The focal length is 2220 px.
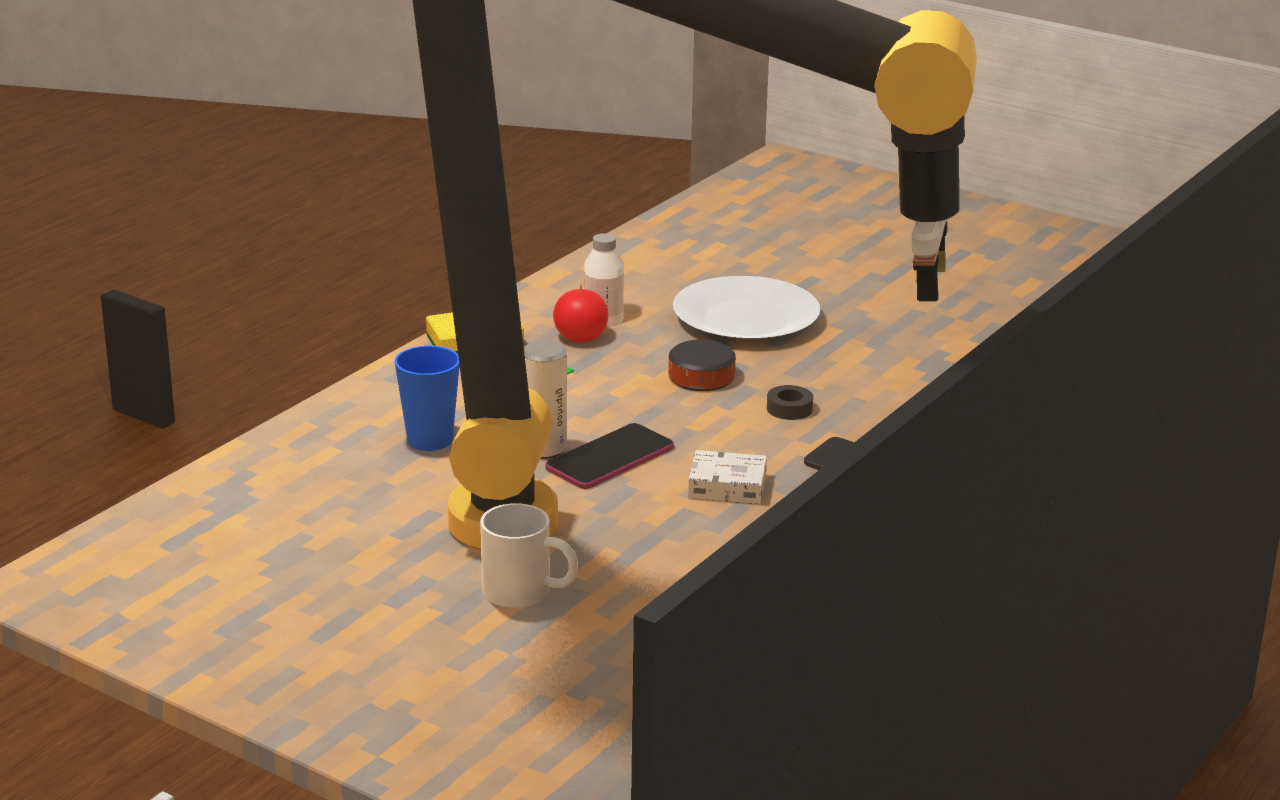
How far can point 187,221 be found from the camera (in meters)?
5.108

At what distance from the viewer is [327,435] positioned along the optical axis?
8.789ft

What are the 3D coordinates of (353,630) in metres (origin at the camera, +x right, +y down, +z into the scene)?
(-0.297, 0.239, 2.304)

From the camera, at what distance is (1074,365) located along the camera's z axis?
7.836 ft

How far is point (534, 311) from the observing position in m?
2.998

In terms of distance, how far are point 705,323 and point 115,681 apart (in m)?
1.029

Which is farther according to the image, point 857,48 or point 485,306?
point 485,306

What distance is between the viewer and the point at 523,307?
300.9 cm

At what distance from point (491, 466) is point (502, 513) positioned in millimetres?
62

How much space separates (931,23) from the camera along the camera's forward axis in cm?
216.0

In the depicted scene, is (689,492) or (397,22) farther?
(397,22)

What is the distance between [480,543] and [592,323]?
1.711ft

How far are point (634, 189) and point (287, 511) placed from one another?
9.503 feet

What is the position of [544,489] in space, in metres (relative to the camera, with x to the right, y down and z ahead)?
(-0.107, 0.101, 2.500)

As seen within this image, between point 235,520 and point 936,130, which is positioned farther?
point 235,520

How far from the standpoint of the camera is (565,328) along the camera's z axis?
9.468 feet

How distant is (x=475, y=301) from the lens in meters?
2.334

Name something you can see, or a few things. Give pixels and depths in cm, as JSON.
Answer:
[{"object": "phone", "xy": [609, 455], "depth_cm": 262.7}]
